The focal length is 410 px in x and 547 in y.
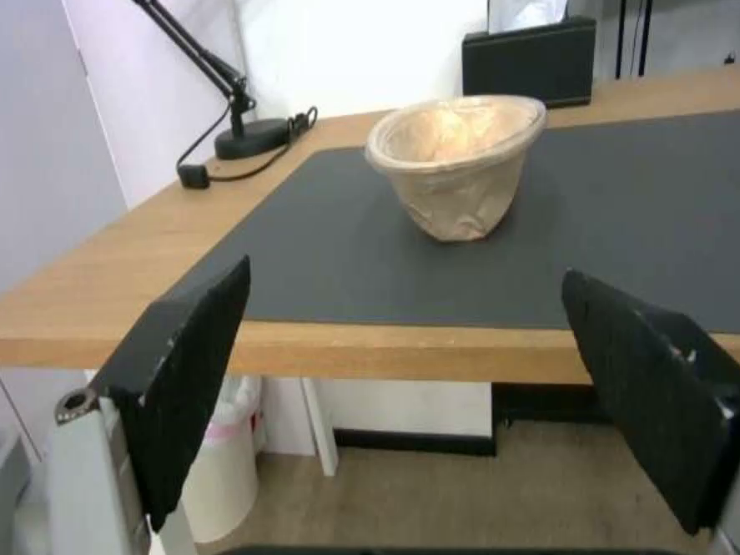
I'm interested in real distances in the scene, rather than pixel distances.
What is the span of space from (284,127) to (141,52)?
44.8cm

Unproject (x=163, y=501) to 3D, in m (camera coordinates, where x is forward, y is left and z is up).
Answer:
(0.082, 0.042, -0.035)

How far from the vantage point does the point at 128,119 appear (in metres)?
0.991

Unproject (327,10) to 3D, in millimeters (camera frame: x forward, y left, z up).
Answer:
(823, 86, 406)

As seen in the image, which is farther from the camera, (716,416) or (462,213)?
(462,213)

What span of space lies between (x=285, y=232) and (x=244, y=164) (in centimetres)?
29.6

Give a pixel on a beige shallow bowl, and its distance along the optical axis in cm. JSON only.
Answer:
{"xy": [457, 167], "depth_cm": 27.4}

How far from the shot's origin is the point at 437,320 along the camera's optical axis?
0.279 metres

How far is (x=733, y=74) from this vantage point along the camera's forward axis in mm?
619

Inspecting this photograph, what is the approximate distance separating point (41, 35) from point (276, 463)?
1040mm

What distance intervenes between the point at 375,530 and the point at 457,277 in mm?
939

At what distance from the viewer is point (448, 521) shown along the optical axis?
107.8cm

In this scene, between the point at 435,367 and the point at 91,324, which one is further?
the point at 91,324

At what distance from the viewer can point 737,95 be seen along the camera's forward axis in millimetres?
539

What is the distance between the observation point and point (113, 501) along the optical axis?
61 mm

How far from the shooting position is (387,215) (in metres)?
0.422

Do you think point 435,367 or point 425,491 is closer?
point 435,367

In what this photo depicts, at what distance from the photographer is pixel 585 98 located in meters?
0.624
